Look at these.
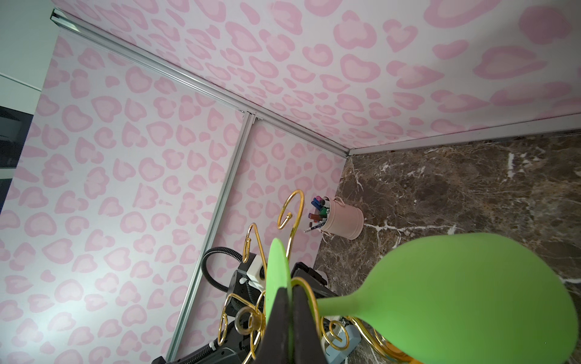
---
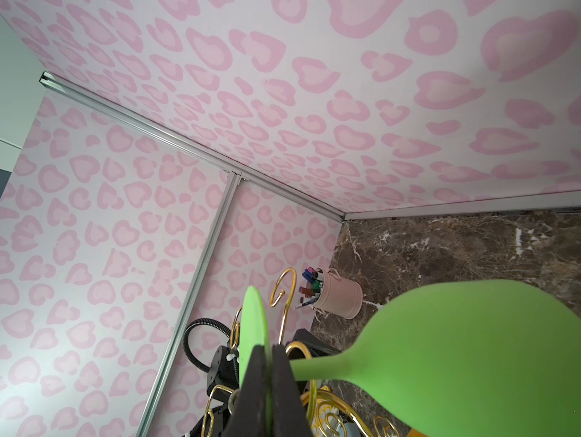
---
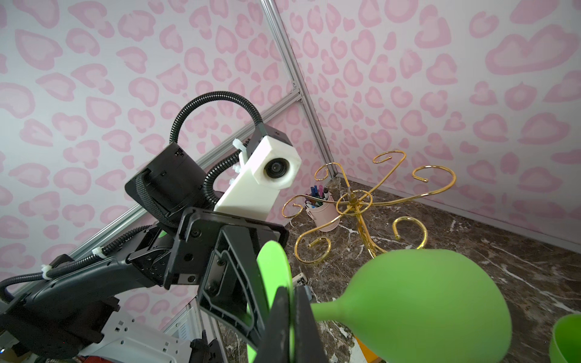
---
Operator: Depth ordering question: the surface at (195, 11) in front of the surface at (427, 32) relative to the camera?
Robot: no
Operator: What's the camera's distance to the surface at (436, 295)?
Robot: 5.1 inches
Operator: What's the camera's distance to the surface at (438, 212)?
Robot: 23.6 inches
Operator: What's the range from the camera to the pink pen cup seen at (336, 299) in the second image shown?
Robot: 23.8 inches
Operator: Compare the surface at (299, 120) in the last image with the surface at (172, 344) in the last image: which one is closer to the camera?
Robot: the surface at (172, 344) in the last image
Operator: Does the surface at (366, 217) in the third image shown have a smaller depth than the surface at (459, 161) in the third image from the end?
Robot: no
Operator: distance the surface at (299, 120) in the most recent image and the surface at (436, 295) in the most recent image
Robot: 31.0 inches
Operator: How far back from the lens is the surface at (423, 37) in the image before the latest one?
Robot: 9.7 inches
